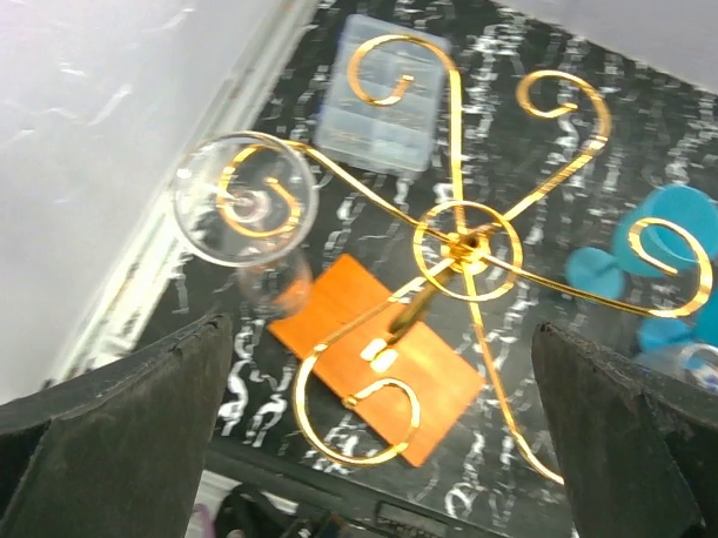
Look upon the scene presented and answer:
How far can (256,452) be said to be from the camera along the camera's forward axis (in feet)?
1.703

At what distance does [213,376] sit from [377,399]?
0.407m

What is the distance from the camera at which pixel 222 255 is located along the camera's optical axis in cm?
24.0

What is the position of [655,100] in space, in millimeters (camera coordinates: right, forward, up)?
(443, 730, 252)

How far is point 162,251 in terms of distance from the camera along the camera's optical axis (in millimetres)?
593

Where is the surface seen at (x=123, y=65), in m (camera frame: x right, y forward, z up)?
(-0.209, 0.461, 0.181)

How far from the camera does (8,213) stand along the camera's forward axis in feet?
1.308

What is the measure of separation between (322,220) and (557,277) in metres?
0.297

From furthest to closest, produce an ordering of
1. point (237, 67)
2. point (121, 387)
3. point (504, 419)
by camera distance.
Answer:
point (237, 67) → point (504, 419) → point (121, 387)

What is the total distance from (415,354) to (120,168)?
1.178 ft

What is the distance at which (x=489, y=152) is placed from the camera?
665 millimetres

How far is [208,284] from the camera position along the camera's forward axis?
0.568 m

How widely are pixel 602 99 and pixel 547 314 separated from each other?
0.346 metres

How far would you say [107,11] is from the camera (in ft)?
1.359

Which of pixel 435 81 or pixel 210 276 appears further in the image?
pixel 435 81

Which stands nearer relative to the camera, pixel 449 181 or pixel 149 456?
pixel 149 456

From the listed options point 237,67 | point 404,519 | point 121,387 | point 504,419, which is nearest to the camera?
point 121,387

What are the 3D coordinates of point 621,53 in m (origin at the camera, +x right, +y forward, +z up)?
(0.403, 0.753, 0.332)

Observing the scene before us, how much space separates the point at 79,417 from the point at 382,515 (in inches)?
19.59

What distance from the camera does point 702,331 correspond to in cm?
51.4

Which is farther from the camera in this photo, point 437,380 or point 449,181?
point 449,181

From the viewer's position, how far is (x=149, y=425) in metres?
0.102

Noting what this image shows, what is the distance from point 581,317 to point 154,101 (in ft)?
1.769
